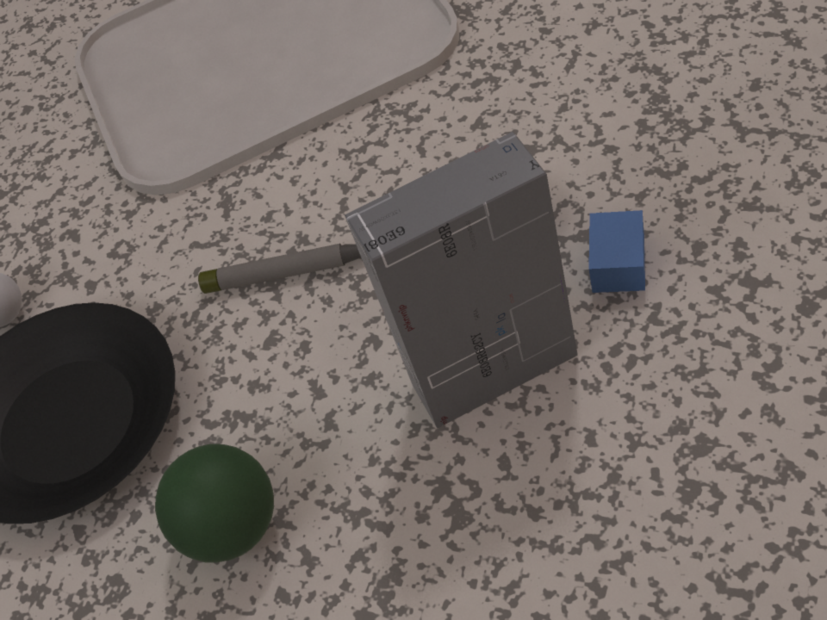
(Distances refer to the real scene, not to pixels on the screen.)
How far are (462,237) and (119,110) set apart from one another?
452mm

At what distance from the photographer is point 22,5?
103.1 centimetres

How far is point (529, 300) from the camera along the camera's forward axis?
2.053 ft

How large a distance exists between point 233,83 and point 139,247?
16.7 cm

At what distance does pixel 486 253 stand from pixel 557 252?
0.155 ft

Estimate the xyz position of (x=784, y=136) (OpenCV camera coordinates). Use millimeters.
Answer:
(248, -116, 754)

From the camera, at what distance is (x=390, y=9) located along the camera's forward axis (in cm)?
91.3

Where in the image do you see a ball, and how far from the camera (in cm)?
(214,503), 61.0 cm

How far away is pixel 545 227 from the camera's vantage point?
23.11 inches

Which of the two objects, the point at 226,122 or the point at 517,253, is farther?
the point at 226,122

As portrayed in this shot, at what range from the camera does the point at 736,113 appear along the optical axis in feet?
2.543

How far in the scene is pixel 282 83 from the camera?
0.888 m

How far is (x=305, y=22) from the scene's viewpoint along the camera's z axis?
3.038ft

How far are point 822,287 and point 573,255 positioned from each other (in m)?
0.154

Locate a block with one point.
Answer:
(617, 251)

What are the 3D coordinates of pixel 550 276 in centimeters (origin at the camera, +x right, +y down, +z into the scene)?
(7.5, -1.8, 61.9)

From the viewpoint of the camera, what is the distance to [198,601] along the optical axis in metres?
0.646

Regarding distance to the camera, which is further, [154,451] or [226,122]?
[226,122]

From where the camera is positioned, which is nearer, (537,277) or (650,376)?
(537,277)
